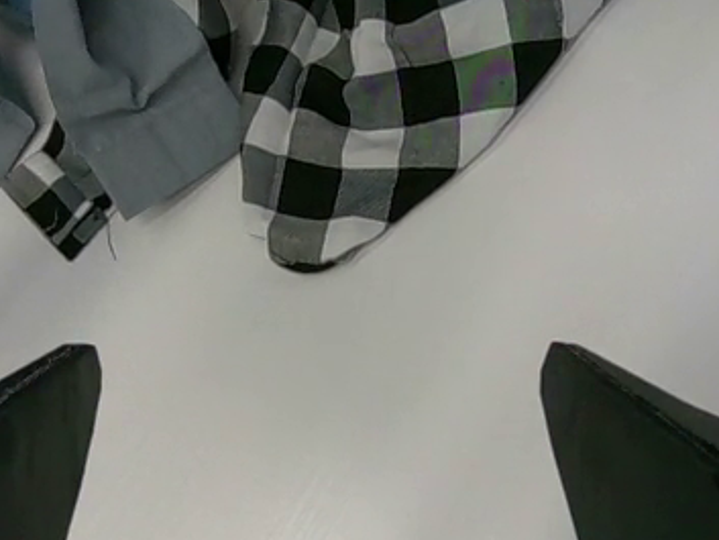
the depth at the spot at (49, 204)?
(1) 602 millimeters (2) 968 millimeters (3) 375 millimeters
1
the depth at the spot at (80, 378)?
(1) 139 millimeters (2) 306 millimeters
1
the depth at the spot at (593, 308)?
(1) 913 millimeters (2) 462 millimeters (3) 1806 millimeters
2
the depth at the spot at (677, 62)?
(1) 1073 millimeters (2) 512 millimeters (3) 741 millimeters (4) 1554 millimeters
2
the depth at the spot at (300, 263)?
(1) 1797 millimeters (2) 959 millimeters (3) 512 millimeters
3
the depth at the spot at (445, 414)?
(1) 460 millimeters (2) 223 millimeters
1
